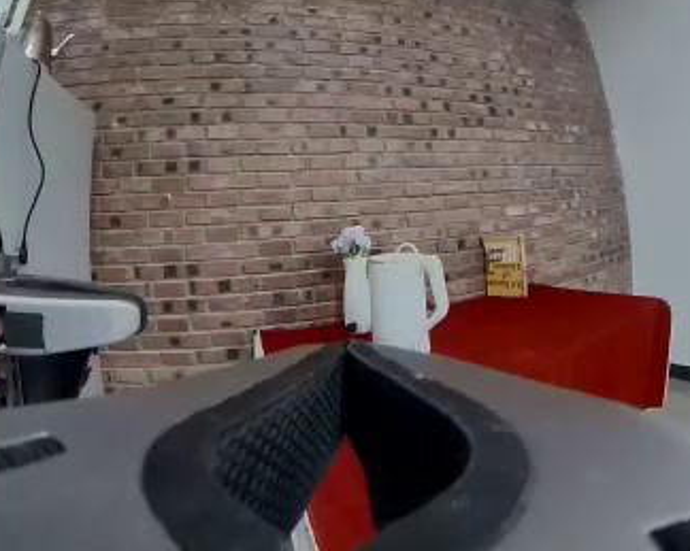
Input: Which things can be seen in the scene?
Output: White jug, vase with flowers, yellow-brown package, red cover, brick wall, gripper
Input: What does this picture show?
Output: A gripper's view of a red-covered surface against a brick wall, with a white pitcher-like container, a vase of flowers and a small yellow-brown package.
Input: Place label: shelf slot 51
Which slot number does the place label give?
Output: Slot 51
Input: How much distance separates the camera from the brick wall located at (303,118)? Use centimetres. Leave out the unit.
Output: 105.3
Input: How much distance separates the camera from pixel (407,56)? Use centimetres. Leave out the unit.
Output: 112.1
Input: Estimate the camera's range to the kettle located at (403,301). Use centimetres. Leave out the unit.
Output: 77.0
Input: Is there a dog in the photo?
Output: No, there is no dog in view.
